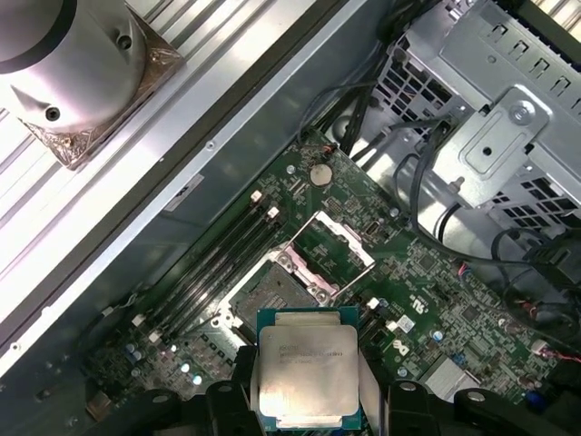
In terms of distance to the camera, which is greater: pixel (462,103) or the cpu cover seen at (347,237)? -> The cpu cover seen at (347,237)
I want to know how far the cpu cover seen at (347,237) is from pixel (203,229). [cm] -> 12.7cm
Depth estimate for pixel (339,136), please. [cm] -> 34.5cm
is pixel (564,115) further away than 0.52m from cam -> No
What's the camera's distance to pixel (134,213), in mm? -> 178mm
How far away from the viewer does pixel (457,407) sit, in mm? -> 106mm
